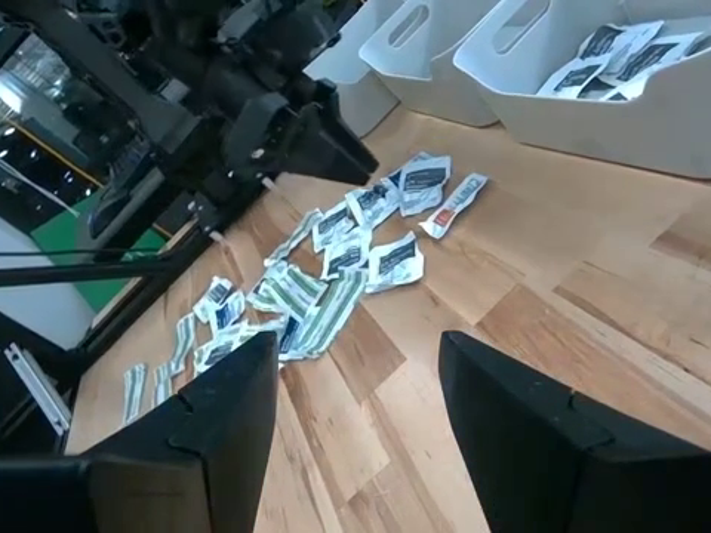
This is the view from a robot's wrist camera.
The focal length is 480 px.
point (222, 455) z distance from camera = 6 cm
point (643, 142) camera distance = 27 cm
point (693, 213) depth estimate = 25 cm
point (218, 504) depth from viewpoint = 6 cm
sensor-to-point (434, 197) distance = 40 cm
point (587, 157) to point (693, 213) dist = 9 cm
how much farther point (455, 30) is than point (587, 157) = 22 cm
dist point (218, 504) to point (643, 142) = 28 cm
